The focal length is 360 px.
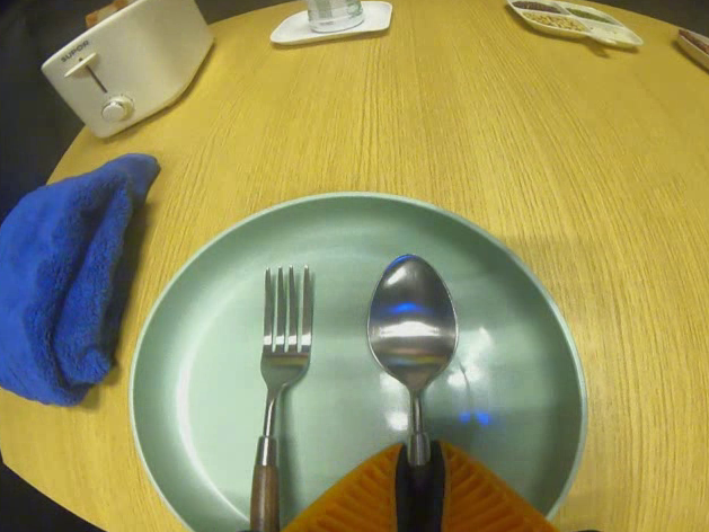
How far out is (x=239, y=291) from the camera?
191 millimetres

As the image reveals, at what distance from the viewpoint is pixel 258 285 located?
191 millimetres

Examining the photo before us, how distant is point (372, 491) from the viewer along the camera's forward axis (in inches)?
3.80

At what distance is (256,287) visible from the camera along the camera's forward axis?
0.626 ft

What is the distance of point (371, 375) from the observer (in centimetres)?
15.9

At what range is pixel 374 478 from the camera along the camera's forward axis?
105 mm

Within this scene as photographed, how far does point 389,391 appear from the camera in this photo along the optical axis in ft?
0.508
